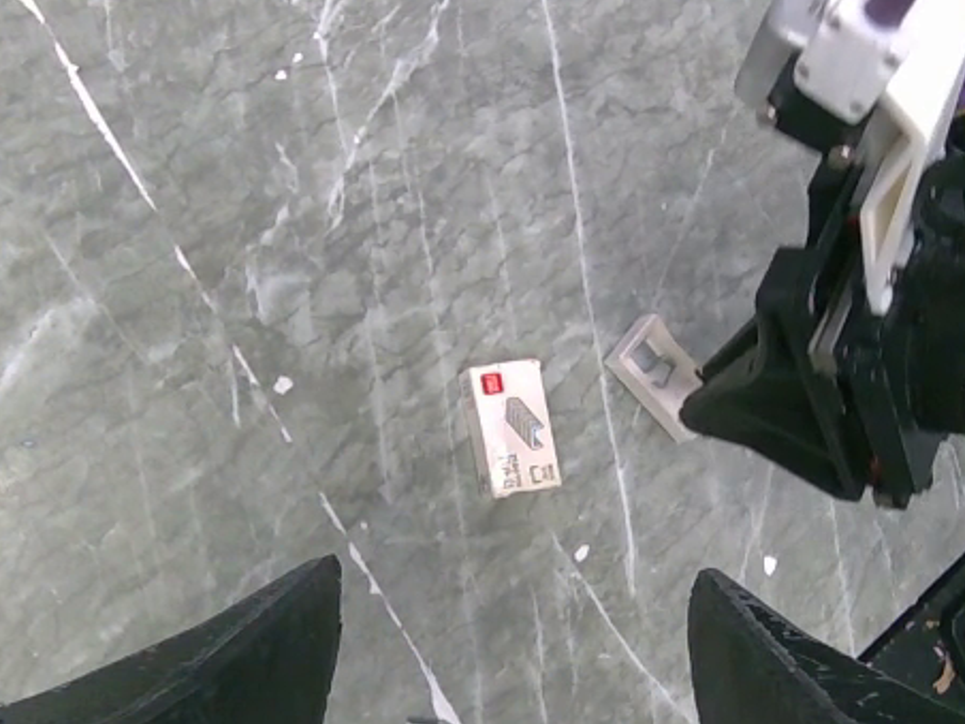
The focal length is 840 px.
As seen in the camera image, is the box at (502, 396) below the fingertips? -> no
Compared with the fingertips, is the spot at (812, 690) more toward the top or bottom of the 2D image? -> bottom
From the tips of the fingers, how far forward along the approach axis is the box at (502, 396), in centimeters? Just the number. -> 15.8
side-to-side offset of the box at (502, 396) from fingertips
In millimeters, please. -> left: 13
